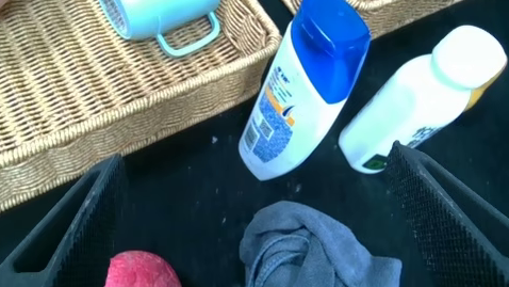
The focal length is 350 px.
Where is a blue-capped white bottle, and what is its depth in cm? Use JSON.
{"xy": [318, 59], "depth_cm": 19.0}
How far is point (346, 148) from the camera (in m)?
0.340
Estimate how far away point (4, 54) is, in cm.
31.3
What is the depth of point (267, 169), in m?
0.296
